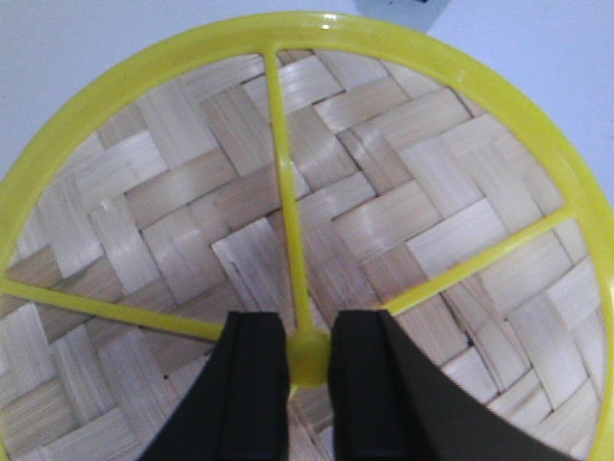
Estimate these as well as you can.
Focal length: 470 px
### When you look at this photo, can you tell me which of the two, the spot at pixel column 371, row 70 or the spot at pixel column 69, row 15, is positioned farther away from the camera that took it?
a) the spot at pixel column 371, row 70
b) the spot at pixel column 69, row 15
b

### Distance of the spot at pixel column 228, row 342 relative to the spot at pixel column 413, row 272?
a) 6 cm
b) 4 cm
a

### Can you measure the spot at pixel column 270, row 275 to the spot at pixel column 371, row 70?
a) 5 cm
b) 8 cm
b

